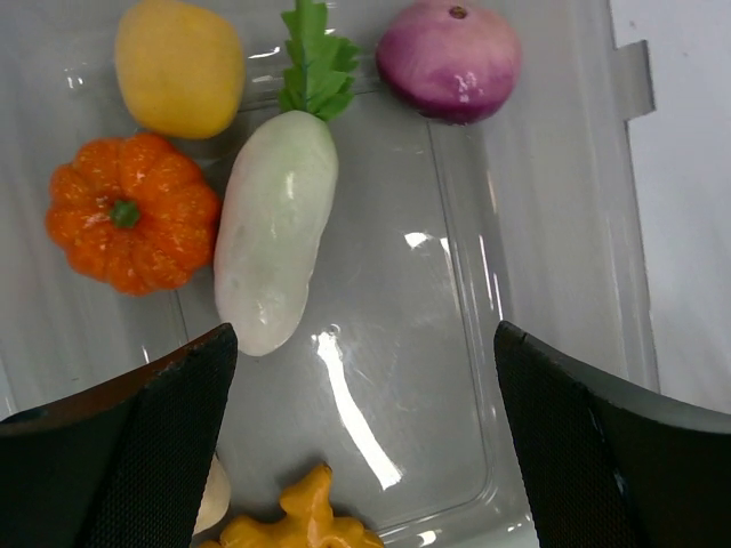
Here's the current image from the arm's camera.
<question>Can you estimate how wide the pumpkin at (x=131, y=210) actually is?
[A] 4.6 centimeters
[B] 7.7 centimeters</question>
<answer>B</answer>
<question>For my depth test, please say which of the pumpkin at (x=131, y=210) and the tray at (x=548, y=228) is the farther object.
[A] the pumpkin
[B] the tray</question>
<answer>B</answer>
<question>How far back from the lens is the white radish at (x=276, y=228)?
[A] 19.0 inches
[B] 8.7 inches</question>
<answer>B</answer>
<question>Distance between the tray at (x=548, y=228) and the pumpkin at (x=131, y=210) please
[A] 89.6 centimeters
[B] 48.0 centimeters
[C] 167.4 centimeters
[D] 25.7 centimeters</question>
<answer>D</answer>
